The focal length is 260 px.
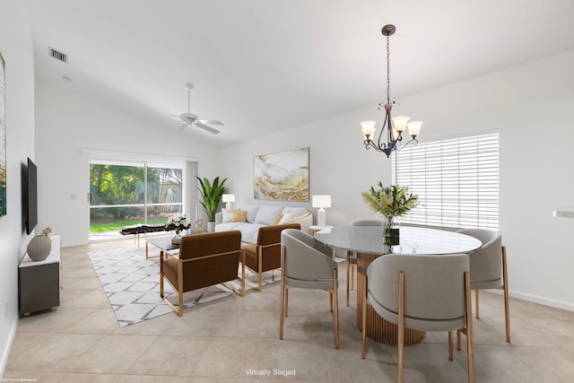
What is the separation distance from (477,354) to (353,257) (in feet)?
4.55

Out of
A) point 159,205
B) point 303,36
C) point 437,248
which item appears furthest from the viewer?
point 159,205

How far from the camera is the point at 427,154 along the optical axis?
3.60 metres

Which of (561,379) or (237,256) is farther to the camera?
(237,256)

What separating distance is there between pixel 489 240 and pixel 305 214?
2985 mm

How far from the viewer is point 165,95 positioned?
4.91m

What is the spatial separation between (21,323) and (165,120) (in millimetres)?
4878

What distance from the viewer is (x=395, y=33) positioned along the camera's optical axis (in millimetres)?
2533

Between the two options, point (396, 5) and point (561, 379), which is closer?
point (561, 379)

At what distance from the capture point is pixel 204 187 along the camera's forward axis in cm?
733

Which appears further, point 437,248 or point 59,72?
point 59,72

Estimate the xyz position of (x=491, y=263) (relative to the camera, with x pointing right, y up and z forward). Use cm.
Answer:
(165, -58, 209)

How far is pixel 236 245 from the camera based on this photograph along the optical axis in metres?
2.86

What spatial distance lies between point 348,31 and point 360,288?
246 centimetres

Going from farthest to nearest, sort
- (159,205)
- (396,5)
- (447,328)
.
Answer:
1. (159,205)
2. (396,5)
3. (447,328)

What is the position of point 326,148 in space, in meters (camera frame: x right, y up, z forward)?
(0.75, 0.81, 4.86)

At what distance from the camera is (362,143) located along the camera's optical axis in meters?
4.27

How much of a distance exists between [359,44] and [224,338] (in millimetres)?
3124

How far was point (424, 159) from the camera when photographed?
11.9ft

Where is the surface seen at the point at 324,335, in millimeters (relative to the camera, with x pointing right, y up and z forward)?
(316, -1217, 2197)

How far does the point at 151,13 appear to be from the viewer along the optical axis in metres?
2.87

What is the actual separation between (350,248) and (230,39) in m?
2.72

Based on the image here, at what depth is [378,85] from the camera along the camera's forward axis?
139 inches
